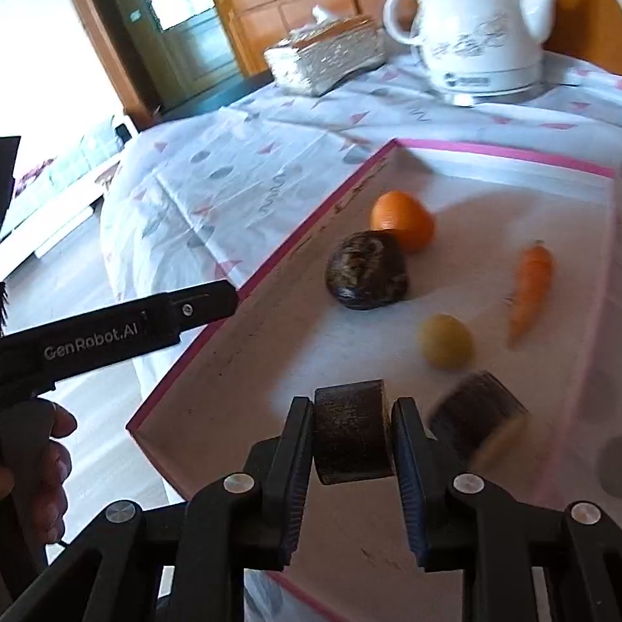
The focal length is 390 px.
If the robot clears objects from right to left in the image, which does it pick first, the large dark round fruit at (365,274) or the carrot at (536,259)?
the carrot
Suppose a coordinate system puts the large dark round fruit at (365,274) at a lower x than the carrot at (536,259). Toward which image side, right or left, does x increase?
right
